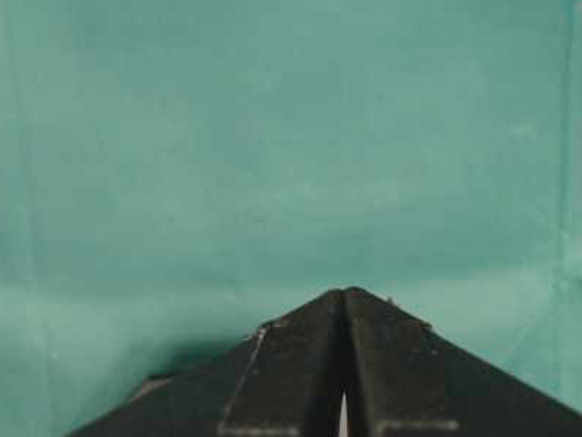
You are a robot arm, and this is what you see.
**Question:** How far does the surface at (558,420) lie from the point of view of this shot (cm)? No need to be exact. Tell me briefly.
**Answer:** From the lens, the surface at (558,420) is about 8 cm away.

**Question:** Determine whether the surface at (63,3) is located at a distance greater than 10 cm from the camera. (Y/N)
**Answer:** Y

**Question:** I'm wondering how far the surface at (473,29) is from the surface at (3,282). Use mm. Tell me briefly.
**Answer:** The surface at (3,282) and the surface at (473,29) are 192 mm apart.

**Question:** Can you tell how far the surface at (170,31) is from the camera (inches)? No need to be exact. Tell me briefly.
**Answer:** The camera is separated from the surface at (170,31) by 13 in.

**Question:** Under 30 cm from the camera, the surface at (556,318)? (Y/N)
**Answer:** N

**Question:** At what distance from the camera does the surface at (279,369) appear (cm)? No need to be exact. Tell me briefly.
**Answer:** Seen from the camera, the surface at (279,369) lies at a depth of 10 cm.

